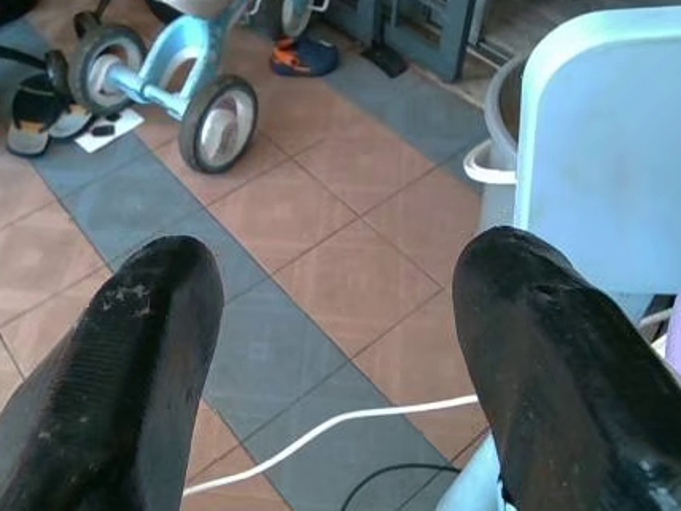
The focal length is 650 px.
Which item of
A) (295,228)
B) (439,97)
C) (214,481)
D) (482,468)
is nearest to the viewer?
(482,468)

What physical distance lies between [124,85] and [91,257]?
33.8cm

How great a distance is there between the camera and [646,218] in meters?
0.389

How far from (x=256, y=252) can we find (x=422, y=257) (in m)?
0.266

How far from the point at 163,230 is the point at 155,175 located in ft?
0.418

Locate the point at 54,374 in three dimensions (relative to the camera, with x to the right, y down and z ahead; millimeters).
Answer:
(-29, 12, 63)

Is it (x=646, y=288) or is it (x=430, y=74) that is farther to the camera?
(x=430, y=74)

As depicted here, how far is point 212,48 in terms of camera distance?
1115 millimetres

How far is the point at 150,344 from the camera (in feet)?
0.219

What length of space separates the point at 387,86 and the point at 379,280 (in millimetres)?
458

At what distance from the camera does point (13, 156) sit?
3.832ft

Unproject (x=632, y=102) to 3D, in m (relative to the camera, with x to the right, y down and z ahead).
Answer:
(0.150, -0.079, 0.338)

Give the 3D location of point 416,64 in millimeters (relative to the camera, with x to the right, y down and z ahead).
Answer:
(154, -388, 1311)

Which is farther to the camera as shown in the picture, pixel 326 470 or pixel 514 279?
pixel 326 470

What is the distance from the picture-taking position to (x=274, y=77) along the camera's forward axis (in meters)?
1.298

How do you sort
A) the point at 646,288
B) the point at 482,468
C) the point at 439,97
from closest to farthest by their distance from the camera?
the point at 646,288 → the point at 482,468 → the point at 439,97

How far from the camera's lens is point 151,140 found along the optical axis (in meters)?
1.193

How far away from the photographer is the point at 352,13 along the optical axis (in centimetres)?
131.9

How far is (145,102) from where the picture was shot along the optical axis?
1167 millimetres

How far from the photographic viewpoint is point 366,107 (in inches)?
49.00

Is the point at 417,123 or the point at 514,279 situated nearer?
the point at 514,279

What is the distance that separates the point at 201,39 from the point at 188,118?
0.178 metres

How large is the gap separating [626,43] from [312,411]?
2.234 feet
